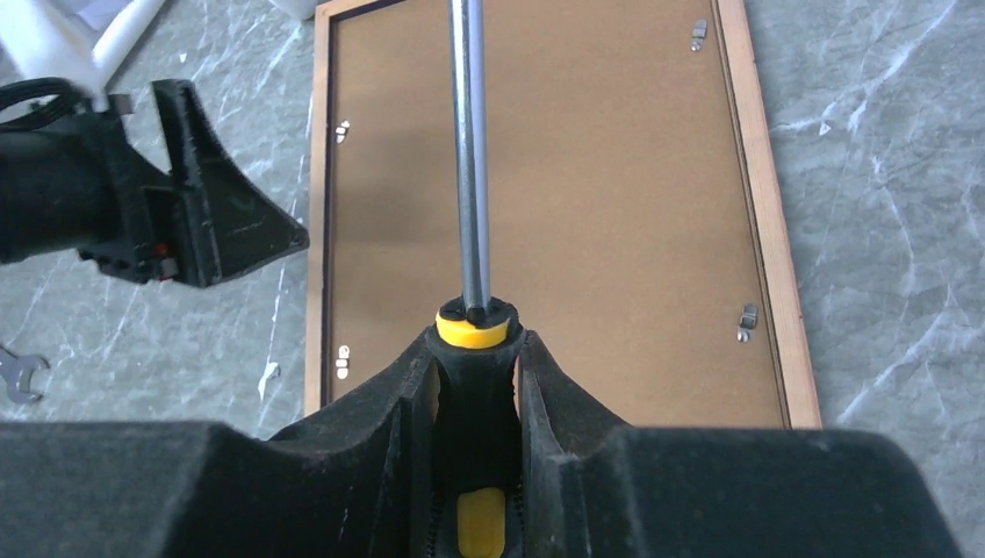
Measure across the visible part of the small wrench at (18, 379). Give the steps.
Physical size ≈ 4.5 cm
Edge pixels: (14, 401), (24, 355)
Size in the image = √((24 - 14)² + (401 - 355)²) = 47 px
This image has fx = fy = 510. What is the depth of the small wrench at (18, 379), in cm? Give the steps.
Distance = focal length · physical size / size in the image = 510 · 4.5 / 47 = 48.8 cm
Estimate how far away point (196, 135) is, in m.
0.244
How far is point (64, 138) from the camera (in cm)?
23.5
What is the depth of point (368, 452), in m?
0.062
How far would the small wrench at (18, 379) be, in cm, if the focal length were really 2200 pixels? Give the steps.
Distance = focal length · physical size / size in the image = 2200 · 4.5 / 47 = 210.6 cm
